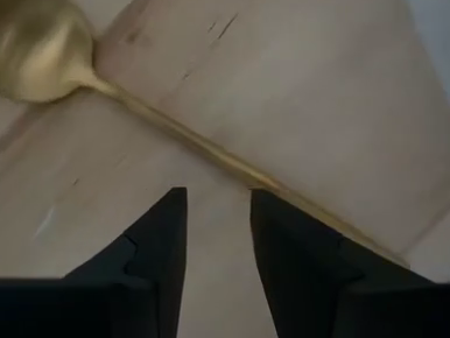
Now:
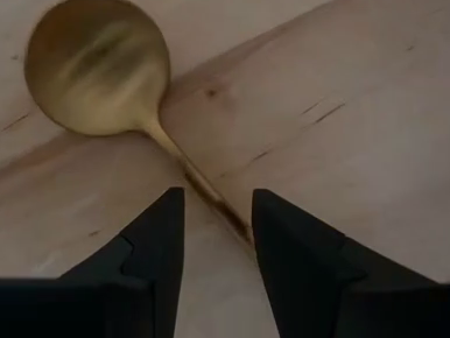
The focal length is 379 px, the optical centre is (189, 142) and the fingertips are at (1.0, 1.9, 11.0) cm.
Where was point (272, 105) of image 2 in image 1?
[182, 32]
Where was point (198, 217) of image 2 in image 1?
[154, 141]
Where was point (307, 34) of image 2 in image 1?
out of view
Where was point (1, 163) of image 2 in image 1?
out of view
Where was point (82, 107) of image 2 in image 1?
[34, 81]
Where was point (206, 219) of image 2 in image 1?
[161, 140]
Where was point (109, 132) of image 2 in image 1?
[63, 94]
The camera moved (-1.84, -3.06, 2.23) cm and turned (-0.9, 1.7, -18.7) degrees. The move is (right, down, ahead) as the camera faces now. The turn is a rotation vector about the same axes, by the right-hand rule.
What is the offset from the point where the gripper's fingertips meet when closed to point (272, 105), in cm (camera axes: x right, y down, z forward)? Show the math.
Match in image 1: (182, 32)
Lens distortion: small
Without the rotation = (182, 32) rotated by (0.9, -1.7, 18.7) degrees = (208, 27)
Parallax in y = 27 - 105 = -78 px
Pixels from centre = 27 - 142 = -115 px
Depth = (focal length × move down - pixels from centre × move ahead) / parallax = (379 × (-3.06) - (-115) × 2.23) / (-78) = (-1159.74 - (-256.45)) / (-78) = -903.29 / (-78) = 11.6 cm
Right of the camera = (x - centre x) × depth / focal length = (272 - 189) × 11.6 / 379 = 2.5 cm
Down from the camera = (y - centre y) × depth / focal length = (105 - 142) × 11.6 / 379 = -1.1 cm
From the fingertips = (right, down, depth) - fingertips = (2.5, -1.1, 11.6) - (1.0, 1.9, 11.0) = (1.5, -3.0, 0.6) cm
Is that point where the fingertips would close? no
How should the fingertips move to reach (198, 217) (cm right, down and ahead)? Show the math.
Match in image 1: (154, 141)
Lens distortion: small
Without the rotation = (154, 141) rotated by (0.9, -1.7, 18.7) degrees = (146, 122)
Parallax in y = 122 - 217 = -95 px
Pixels from centre = 122 - 142 = -20 px
Depth = (focal length × move down - pixels from centre × move ahead) / parallax = (379 × (-3.06) - (-20) × 2.23) / (-95) = (-1159.74 - (-44.6)) / (-95) = -1115.14 / (-95) = 11.7 cm
Right of the camera = (x - centre x) × depth / focal length = (198 - 189) × 11.7 / 379 = 0.3 cm
Down from the camera = (y - centre y) × depth / focal length = (217 - 142) × 11.7 / 379 = 2.3 cm
From the fingertips = (right, down, depth) - fingertips = (0.3, 2.3, 11.7) - (1.0, 1.9, 11.0) = (-0.7, 0.4, 0.7) cm
Is that point where the fingertips would close? maybe
